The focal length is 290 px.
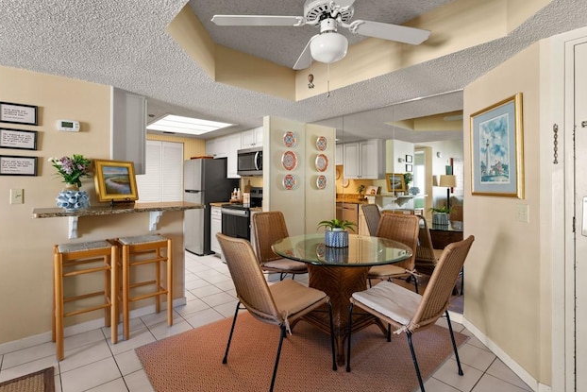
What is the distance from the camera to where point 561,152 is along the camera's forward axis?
1701mm

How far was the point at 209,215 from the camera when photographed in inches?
200

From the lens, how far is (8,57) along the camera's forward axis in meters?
2.01

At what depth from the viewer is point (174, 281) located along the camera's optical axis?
9.83 ft

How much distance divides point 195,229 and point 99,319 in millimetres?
2671

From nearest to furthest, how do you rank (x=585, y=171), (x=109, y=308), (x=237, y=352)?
1. (x=585, y=171)
2. (x=237, y=352)
3. (x=109, y=308)

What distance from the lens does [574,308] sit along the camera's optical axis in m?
1.68

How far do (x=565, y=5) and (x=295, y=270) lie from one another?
2.45 metres

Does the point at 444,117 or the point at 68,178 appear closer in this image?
the point at 68,178

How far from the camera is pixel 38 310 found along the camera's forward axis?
2.32 meters

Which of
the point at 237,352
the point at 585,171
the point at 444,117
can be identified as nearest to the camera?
the point at 585,171

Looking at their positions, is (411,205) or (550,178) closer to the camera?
(550,178)

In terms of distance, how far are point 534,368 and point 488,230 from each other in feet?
3.08

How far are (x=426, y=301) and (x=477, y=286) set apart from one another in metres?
1.15

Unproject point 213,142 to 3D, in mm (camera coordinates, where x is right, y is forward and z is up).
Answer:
(-1607, 5733, 1086)

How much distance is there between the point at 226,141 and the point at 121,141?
2.71 meters

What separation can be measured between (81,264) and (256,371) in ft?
5.77

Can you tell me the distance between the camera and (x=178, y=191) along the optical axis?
5.90 metres

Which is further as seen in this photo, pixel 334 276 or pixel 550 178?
pixel 334 276

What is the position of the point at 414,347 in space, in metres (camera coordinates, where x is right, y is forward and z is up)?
(0.94, 2.23, -1.17)

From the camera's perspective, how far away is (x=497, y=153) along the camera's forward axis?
2158mm

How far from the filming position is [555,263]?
1724 mm

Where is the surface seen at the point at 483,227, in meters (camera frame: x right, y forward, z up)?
(1.56, 2.34, -0.25)
